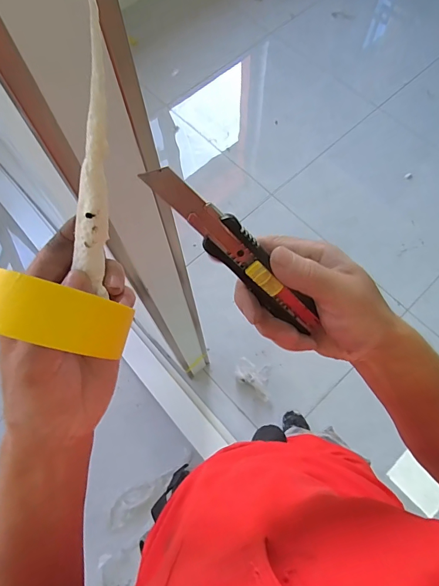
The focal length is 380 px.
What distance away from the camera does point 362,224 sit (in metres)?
1.766

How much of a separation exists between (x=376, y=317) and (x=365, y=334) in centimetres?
1.5

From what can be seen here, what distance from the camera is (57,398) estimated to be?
0.801 ft

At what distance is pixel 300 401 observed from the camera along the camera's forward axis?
56.77 inches

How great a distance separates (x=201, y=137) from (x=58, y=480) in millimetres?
1930

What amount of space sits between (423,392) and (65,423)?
300mm

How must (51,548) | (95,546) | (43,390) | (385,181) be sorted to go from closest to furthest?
(43,390) < (51,548) < (95,546) < (385,181)

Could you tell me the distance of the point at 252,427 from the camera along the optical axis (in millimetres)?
1402

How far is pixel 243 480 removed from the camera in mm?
402

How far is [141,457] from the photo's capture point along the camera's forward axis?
1387 millimetres

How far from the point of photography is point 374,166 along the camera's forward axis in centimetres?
178.3

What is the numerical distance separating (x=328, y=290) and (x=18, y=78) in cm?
26.6

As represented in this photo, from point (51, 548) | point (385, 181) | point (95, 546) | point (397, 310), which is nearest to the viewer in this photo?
point (51, 548)

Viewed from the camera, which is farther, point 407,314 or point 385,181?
point 385,181

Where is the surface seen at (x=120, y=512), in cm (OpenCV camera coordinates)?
(-35.1, 77.5, 133.8)

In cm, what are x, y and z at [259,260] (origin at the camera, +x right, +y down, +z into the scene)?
(2.9, -2.3, 27.3)

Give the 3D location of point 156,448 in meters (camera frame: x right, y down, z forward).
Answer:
(-0.230, 0.568, 1.384)

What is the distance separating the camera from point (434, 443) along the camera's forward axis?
36.5 cm

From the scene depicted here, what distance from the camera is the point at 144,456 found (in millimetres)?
1385

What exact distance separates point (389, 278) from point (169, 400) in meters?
1.068

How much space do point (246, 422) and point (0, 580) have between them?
3.956ft

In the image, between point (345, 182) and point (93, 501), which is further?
point (345, 182)

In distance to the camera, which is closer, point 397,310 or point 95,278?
point 95,278
